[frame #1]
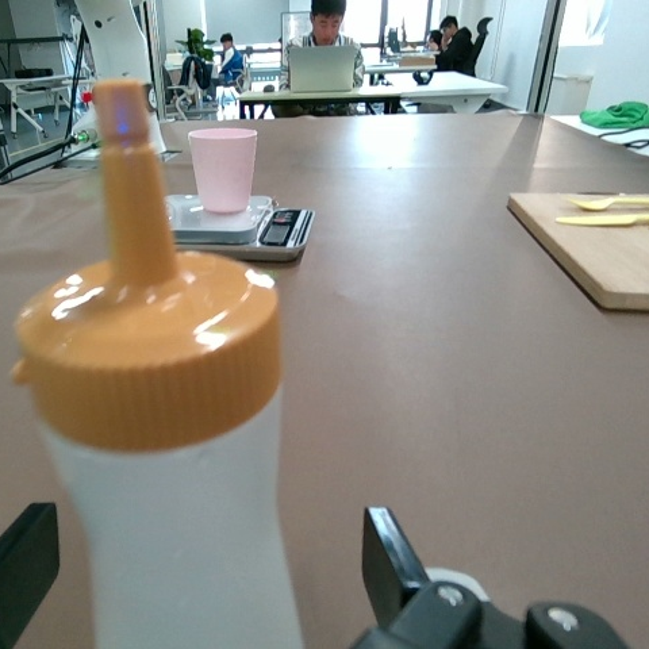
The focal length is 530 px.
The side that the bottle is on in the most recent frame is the left.
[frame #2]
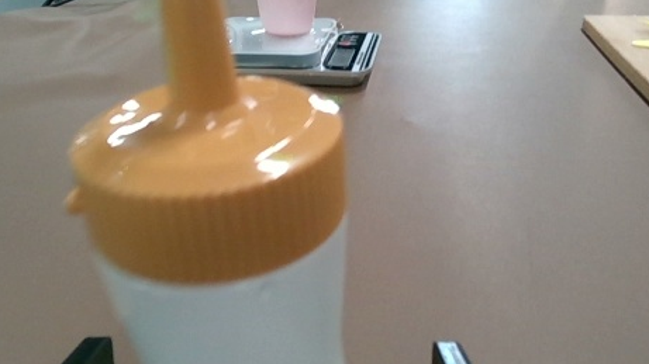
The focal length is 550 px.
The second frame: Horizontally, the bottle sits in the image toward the left.
